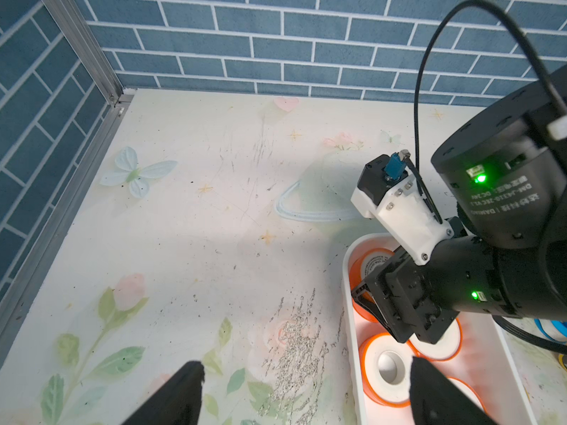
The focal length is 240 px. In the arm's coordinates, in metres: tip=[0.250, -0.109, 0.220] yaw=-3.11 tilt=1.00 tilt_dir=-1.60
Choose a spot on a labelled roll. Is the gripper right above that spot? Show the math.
Labelled roll: at (441, 351)
Where the gripper would land: (286, 369)
Gap right in the image ~ 0.181 m
Gap up in the image ~ 0.016 m
Image right, in the arm's axes = (cos(yaw), sin(yaw)) = (cos(-3.11), sin(-3.11)) = (-1.000, -0.032)
Image up, in the arm's axes = (-sin(yaw), cos(yaw)) = (0.032, -1.000)
Move = gap right * image right + gap up * image up = 0.181 * (-1.000, -0.032) + 0.016 * (0.032, -1.000) = (-0.180, -0.022) m
New position = tip + move = (0.250, -0.109) + (-0.180, -0.022) = (0.070, -0.131) m
Length of the move = sqrt((-0.180)**2 + (-0.022)**2) = 0.181 m
Lined up (within 0.02 m)? 0.181 >= 0.02, so no
